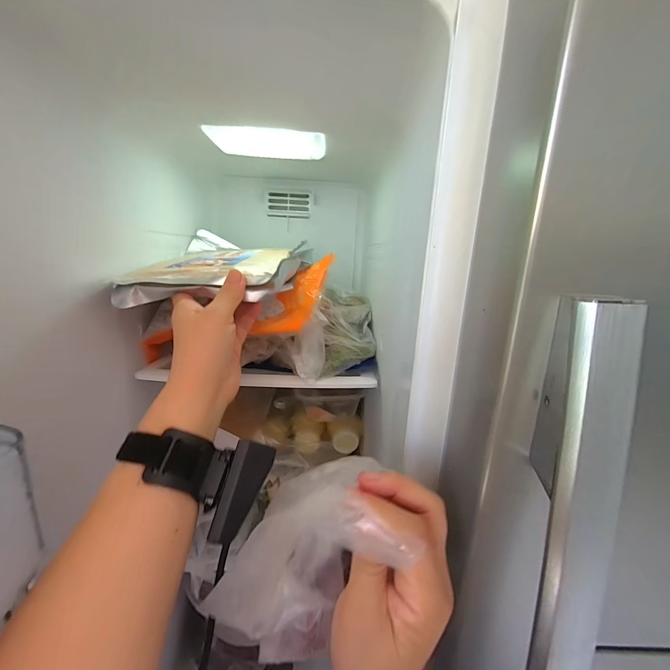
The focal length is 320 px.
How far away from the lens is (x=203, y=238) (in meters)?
0.55

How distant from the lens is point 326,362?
1.307 ft

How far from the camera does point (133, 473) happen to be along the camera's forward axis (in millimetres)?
199

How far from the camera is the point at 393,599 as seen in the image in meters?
0.17

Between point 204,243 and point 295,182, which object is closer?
point 204,243

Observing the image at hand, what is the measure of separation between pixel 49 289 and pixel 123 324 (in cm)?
8.1

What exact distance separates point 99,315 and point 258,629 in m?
0.31

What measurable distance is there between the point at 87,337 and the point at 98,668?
27.0 cm

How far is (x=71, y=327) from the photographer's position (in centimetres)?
30.9

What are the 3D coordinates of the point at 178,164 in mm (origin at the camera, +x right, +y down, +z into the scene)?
(-227, -247, 463)

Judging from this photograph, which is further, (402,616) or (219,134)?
(219,134)

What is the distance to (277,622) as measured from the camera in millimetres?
196

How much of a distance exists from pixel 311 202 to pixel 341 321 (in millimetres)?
302

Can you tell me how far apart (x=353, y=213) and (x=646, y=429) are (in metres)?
0.52

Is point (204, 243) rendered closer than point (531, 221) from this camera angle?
No

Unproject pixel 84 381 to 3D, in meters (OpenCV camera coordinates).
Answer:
(-0.255, 0.047, 0.325)

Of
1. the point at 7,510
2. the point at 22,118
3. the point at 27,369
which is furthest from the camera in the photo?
the point at 27,369

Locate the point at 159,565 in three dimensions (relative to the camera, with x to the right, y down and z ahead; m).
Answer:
(-0.103, 0.135, 0.188)

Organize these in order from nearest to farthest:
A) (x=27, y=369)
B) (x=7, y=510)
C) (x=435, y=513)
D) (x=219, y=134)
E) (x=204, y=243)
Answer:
1. (x=7, y=510)
2. (x=435, y=513)
3. (x=27, y=369)
4. (x=219, y=134)
5. (x=204, y=243)

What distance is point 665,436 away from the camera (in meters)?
0.32

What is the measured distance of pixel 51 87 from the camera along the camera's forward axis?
0.812 feet

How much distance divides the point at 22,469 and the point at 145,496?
0.205 feet

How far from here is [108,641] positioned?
0.16 meters
